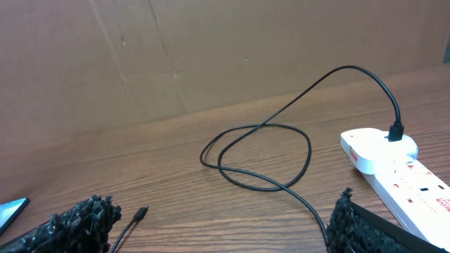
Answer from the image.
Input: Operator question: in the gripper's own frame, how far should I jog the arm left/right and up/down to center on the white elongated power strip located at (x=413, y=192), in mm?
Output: 208 millimeters right, 100 millimeters down
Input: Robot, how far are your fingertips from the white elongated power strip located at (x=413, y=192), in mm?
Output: 263 millimeters
